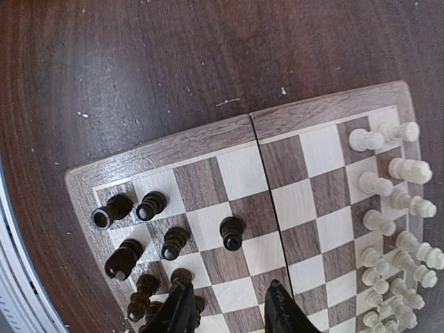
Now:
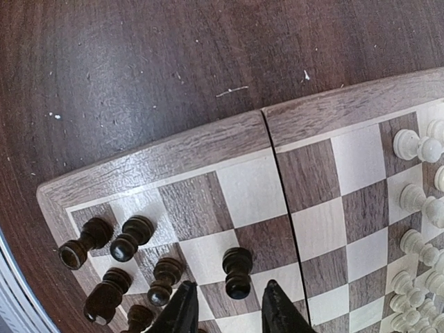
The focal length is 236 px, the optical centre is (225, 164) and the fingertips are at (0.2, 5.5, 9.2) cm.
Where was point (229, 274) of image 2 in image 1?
[226, 232]
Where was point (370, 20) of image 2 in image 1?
[335, 48]
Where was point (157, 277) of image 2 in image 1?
[168, 240]
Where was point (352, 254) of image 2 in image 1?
[322, 227]
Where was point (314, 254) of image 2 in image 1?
[291, 225]
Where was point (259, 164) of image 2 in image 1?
[247, 152]
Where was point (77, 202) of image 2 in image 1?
[103, 182]
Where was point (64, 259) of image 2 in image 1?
[95, 221]
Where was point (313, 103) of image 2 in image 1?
[286, 109]
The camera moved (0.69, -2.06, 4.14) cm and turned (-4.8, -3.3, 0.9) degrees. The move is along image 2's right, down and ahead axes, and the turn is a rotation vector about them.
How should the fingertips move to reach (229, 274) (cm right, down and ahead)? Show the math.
Same point in image 1: (226, 232)
Lens distortion: too large to triangulate
Depth ~ 9.9 cm
Right of the camera ~ 0.2 cm
Down from the camera ~ 5.0 cm
Offset = (right, down, depth) - fingertips = (0.2, 5.0, 9.9) - (0.2, 5.5, 9.2) = (0.0, -0.5, 0.7) cm
If I closed now, would that point be between the fingertips? maybe
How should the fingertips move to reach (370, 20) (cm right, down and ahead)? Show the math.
Same point in image 1: (335, 48)
Lens distortion: too large to triangulate
Depth ~ 11.4 cm
Right of the camera ~ 9.5 cm
Down from the camera ~ -9.4 cm
Offset = (right, down, depth) - fingertips = (9.5, -9.4, 11.4) - (0.2, 5.5, 9.2) = (9.3, -14.9, 2.2) cm
If I closed now, would that point be between the fingertips? no
